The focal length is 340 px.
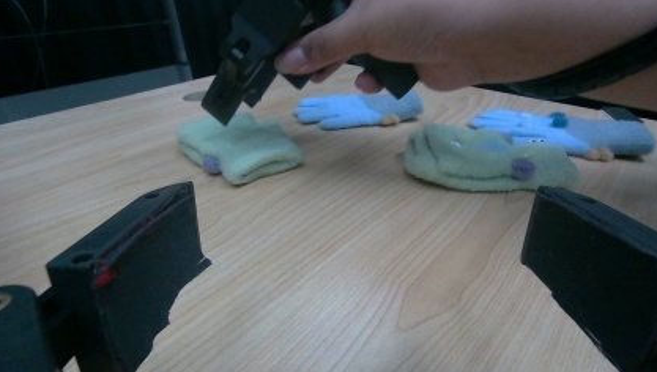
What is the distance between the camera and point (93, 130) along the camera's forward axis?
1.176 ft

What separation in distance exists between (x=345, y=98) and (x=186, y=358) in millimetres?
304

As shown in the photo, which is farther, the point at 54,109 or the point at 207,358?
the point at 54,109

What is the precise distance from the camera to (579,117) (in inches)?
13.99

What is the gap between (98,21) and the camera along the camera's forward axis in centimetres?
143.3

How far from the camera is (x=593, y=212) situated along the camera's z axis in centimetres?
7.4

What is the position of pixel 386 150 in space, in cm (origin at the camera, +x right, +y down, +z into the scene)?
(5.1, -3.1, 29.8)

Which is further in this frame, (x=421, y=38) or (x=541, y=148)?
(x=541, y=148)

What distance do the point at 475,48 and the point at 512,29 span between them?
19 mm

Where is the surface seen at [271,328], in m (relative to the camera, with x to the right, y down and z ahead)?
(-0.025, 0.063, 0.150)

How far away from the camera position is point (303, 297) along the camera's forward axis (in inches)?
6.48

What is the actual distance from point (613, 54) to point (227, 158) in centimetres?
23.5

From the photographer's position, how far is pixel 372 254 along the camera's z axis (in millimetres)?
188

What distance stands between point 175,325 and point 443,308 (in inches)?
4.81

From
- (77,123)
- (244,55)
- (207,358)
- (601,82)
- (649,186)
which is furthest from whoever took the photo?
(77,123)

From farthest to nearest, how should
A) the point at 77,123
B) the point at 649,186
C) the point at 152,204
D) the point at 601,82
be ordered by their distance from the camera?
the point at 77,123, the point at 649,186, the point at 601,82, the point at 152,204

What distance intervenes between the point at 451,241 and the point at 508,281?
0.036 metres

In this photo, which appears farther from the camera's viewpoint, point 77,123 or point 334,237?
point 77,123

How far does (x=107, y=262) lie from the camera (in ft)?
0.197

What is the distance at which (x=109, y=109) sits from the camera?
0.414m

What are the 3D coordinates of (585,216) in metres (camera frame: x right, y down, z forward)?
(0.056, 0.007, 0.074)

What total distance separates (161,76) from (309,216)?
1.691 m

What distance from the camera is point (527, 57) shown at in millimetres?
172
